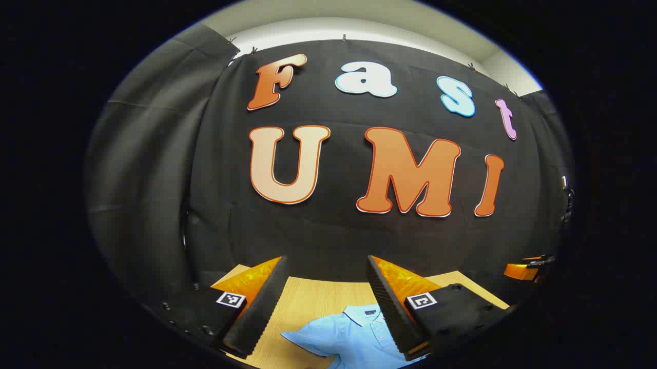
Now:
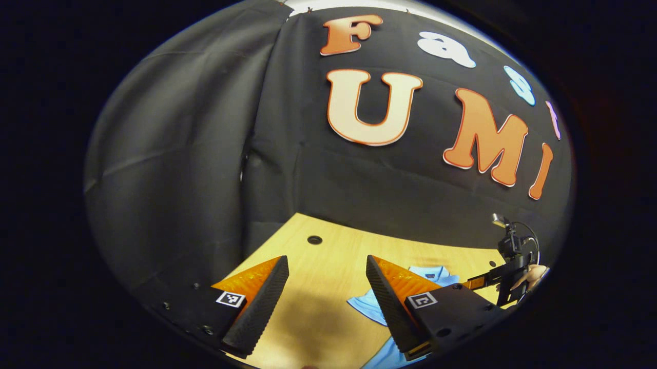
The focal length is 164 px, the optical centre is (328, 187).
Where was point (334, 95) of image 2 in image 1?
[254, 155]
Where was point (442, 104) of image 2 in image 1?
[351, 150]
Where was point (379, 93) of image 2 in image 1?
[291, 149]
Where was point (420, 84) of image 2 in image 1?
[327, 134]
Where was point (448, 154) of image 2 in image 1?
[362, 202]
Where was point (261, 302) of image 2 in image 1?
on the gripper
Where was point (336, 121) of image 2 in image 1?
[257, 182]
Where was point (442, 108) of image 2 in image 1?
[351, 156]
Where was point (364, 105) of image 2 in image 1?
[279, 164]
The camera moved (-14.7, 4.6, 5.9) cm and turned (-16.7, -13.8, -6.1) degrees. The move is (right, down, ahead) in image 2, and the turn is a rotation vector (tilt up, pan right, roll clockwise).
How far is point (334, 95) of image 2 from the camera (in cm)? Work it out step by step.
Match in image 1: (254, 155)
Lens distortion: too large to triangulate
Estimated depth ≈ 52.3 cm
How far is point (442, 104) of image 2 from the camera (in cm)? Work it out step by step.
Match in image 1: (351, 150)
Lens distortion: too large to triangulate
Estimated depth ≈ 35.2 cm
